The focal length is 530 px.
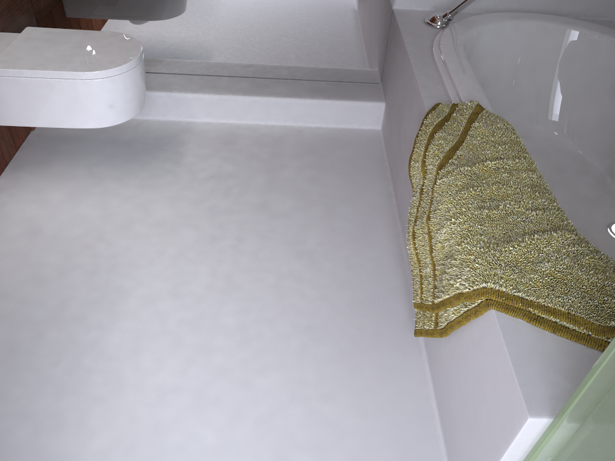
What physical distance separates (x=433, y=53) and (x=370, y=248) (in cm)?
70

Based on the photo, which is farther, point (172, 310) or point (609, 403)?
point (172, 310)

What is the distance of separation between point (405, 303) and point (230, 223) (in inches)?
25.5

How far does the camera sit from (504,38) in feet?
6.77

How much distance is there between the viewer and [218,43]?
7.30 ft

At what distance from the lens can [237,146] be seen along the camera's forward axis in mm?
2170

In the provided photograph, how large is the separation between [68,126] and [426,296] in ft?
4.22

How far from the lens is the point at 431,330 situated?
1.31 metres

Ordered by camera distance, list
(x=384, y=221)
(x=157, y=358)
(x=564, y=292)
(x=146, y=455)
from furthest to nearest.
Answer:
(x=384, y=221) → (x=157, y=358) → (x=146, y=455) → (x=564, y=292)

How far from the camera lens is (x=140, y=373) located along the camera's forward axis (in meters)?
1.38

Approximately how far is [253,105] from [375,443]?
1472 mm

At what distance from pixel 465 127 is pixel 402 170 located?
46cm

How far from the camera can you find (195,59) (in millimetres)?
2274

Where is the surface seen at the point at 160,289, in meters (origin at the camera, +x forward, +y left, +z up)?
(1.59, 0.44, -0.18)

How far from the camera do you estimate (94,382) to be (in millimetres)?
1357

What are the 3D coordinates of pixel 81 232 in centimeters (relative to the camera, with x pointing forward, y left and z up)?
(175, 74, 0)

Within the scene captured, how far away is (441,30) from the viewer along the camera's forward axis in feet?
6.61

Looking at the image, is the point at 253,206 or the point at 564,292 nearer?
the point at 564,292

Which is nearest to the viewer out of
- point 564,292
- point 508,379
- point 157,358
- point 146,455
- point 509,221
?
point 508,379

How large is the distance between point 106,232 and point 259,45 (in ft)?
3.36

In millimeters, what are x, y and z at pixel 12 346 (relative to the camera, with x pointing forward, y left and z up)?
(1420, 785, -310)

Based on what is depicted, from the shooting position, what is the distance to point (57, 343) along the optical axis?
56.5 inches

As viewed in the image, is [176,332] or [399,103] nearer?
[176,332]
